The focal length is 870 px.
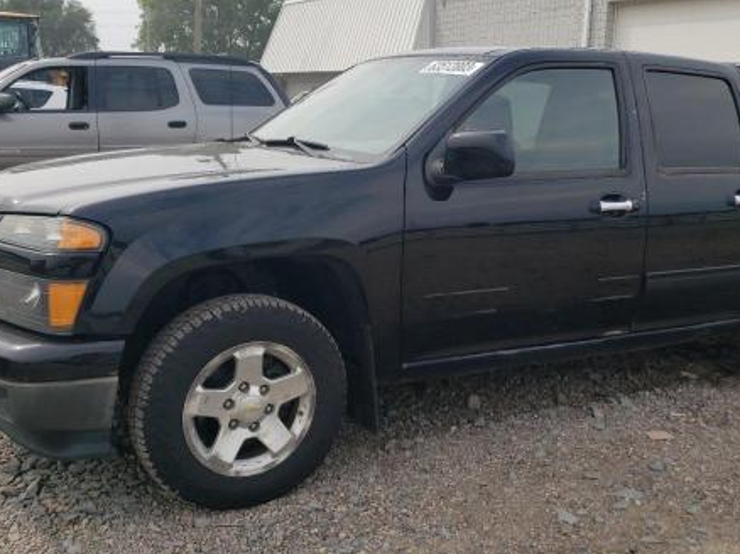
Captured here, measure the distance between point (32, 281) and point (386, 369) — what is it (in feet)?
4.40

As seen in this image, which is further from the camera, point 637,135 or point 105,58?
point 105,58

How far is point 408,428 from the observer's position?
3.98 m

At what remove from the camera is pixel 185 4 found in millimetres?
74524

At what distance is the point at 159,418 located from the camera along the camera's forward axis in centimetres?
300

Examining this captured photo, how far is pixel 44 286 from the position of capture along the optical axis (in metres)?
2.91

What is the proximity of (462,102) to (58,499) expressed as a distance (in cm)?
217

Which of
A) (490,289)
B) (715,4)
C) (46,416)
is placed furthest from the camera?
(715,4)

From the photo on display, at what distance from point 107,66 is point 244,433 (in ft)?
24.6

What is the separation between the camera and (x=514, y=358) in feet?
12.2

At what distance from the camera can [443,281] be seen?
137 inches

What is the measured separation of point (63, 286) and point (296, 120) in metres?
1.72

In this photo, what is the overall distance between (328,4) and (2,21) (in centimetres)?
1038

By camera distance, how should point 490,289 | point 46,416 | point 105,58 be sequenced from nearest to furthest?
point 46,416, point 490,289, point 105,58

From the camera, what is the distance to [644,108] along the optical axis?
13.0 ft

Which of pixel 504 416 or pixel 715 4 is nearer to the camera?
pixel 504 416

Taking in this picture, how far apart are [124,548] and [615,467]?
6.40 feet

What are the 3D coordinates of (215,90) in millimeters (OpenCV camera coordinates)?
(-1762, -2139, 9990)

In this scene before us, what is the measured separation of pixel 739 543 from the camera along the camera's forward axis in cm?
302

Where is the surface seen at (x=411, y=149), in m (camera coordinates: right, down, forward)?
(0.16, -0.51, 3.41)

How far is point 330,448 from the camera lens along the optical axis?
3.46 metres

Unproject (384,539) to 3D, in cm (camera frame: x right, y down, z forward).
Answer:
(5, 91, 304)

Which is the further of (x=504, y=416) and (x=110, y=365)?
(x=504, y=416)
